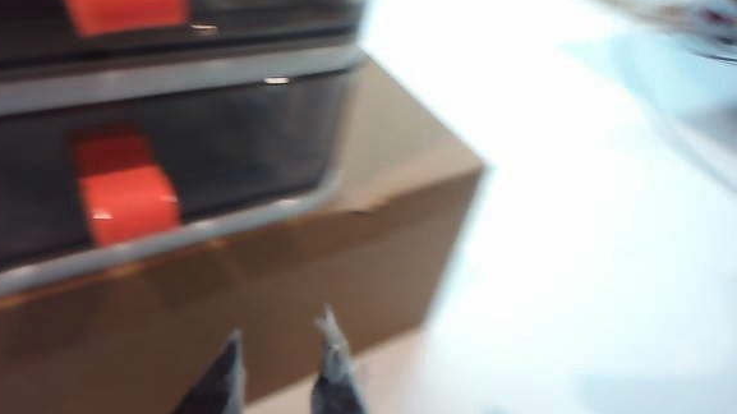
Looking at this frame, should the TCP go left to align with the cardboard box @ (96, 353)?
Yes
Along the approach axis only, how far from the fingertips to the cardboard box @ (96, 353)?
4.7 centimetres
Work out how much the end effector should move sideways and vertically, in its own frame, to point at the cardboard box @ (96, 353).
5.9 centimetres to the left; 5.5 centimetres down
